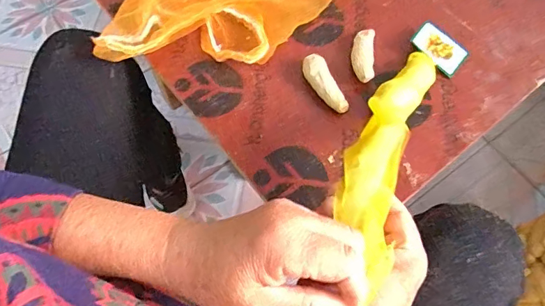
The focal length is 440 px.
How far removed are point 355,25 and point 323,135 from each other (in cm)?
14.9

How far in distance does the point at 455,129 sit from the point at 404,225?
6.60 inches

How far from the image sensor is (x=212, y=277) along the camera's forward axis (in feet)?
0.820

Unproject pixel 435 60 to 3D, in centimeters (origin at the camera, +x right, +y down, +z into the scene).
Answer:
(18.0, -10.1, 48.4)

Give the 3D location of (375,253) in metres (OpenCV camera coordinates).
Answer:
(0.072, 0.070, 0.307)

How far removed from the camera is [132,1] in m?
0.474

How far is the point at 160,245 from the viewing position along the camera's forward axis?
10.62 inches

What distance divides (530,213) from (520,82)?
0.557m

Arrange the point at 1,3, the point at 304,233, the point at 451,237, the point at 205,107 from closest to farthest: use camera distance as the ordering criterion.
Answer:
the point at 304,233 → the point at 451,237 → the point at 205,107 → the point at 1,3

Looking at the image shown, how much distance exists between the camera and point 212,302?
254 mm

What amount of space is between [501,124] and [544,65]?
0.564m

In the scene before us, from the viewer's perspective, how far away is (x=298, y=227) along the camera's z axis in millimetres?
246

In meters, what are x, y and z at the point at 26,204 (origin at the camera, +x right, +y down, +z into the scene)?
(-0.158, 0.033, 0.282)

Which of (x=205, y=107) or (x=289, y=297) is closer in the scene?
(x=289, y=297)

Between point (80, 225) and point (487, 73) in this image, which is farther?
point (487, 73)

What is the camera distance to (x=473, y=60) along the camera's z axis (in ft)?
1.626

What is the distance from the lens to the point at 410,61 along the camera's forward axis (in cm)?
46.9

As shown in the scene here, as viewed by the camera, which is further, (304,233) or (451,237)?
(451,237)

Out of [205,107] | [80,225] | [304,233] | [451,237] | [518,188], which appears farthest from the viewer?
[518,188]

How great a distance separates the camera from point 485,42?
0.508 m

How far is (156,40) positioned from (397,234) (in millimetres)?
319

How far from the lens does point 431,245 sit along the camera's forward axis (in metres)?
0.415

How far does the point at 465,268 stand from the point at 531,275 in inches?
18.13
